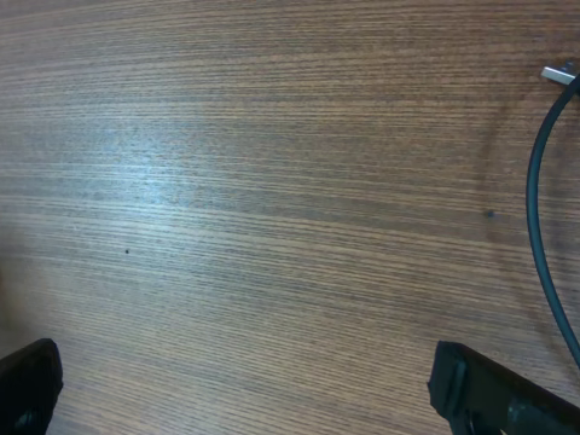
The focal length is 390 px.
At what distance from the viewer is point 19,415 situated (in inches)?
2.93

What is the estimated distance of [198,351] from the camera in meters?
0.231

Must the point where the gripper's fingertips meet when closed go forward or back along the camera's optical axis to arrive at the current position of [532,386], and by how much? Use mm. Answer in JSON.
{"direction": "back", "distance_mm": 19}

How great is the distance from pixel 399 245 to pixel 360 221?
0.023 metres

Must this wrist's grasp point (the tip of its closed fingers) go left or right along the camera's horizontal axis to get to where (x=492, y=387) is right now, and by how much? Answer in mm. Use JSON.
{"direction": "right", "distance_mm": 48}

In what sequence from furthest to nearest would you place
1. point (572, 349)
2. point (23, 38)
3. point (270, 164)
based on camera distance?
point (23, 38) → point (270, 164) → point (572, 349)

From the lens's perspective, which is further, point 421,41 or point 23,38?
point 23,38

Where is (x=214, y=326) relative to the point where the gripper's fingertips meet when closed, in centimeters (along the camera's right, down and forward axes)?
(-3.6, 3.0, 13.5)

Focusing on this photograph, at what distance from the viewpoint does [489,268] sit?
0.644 feet

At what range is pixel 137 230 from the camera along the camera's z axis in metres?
0.245

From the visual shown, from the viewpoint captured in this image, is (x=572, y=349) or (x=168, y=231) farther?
(x=168, y=231)

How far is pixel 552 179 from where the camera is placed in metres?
0.192

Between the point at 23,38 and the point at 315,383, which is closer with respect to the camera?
the point at 315,383

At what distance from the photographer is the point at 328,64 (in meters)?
0.219

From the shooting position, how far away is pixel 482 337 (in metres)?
0.196

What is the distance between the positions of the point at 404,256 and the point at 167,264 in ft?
0.453

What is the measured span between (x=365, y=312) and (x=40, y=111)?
0.262 metres

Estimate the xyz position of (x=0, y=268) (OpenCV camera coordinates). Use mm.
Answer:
(-217, 39, 273)

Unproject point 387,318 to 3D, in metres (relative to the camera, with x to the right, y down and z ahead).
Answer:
(0.049, 0.052, 0.207)

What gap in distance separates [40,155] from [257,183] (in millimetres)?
169

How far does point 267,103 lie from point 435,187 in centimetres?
10.3

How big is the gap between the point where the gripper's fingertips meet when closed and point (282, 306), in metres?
0.126

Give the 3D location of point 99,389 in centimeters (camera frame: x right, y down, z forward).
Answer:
(-12.6, 11.4, 24.7)

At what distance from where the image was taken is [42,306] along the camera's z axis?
0.261 m

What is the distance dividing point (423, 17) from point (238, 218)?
0.145 m

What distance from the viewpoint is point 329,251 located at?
21.5 centimetres

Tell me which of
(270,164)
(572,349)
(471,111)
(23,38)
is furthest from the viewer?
(23,38)
